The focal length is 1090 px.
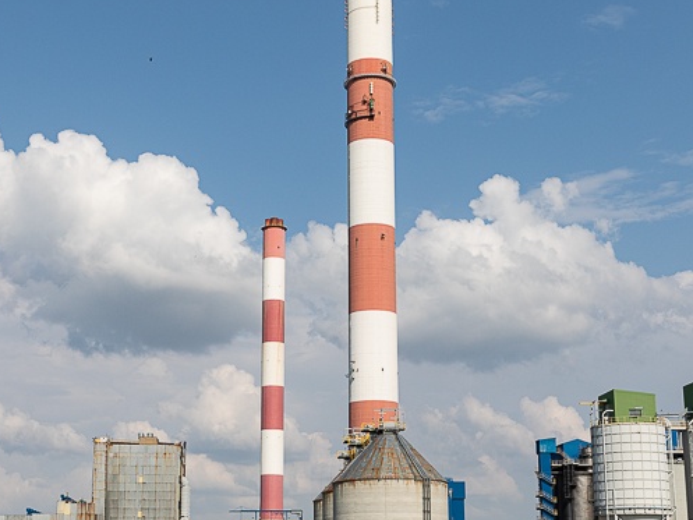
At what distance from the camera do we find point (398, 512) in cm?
7728

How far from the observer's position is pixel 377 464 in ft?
260

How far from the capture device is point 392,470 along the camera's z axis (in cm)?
7862

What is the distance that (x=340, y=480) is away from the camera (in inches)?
3159

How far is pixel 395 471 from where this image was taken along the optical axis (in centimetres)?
7851

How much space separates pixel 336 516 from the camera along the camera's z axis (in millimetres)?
79726
